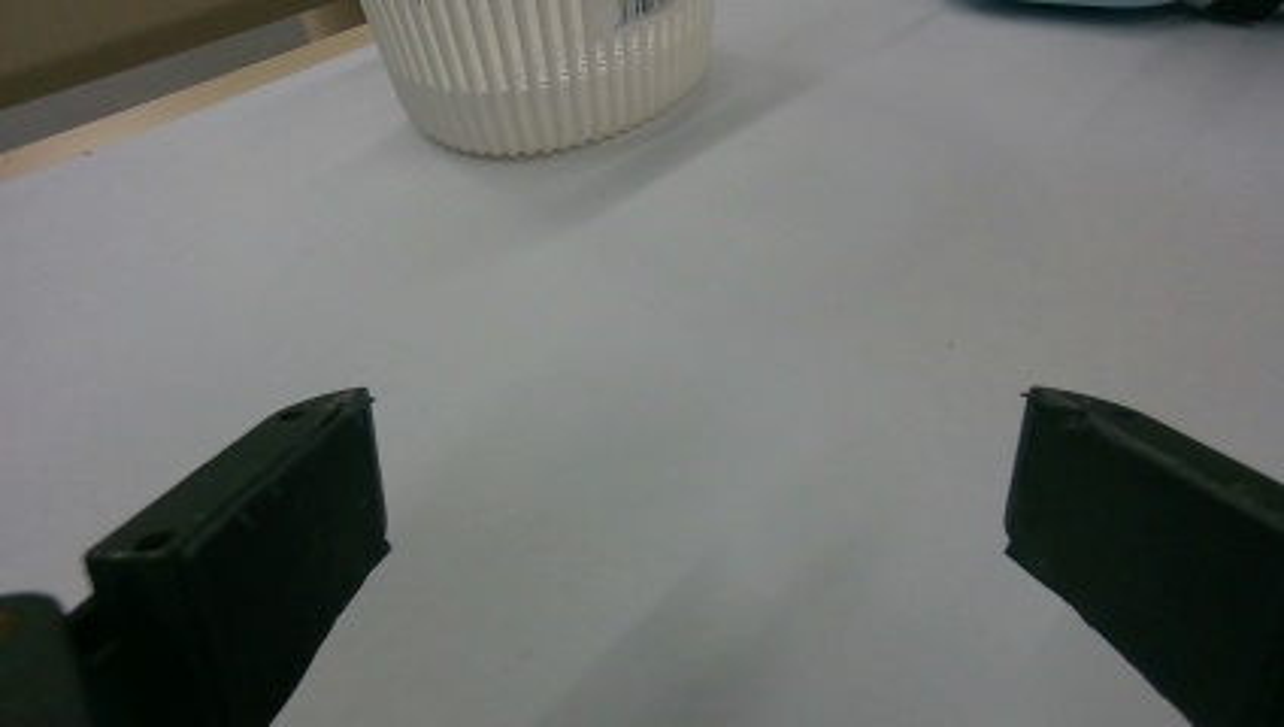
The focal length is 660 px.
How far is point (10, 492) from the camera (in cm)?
18.2
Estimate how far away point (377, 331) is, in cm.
21.6
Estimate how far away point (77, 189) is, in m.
0.292
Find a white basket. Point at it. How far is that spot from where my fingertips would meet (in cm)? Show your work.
Where the fingertips would meet: at (698, 407), depth ≈ 11.4 cm
White basket: at (528, 77), depth ≈ 25.0 cm
Forward = object depth − fingertip depth = 25.0 − 11.4 = 13.6 cm
Right of the fingertips ≈ -5.3 cm
Down from the fingertips ≈ -11.7 cm
Straight-line distance = √(forward² + right² + down²) = √(13.6² + (-5.3)² + (-11.7)²) = 18.7 cm
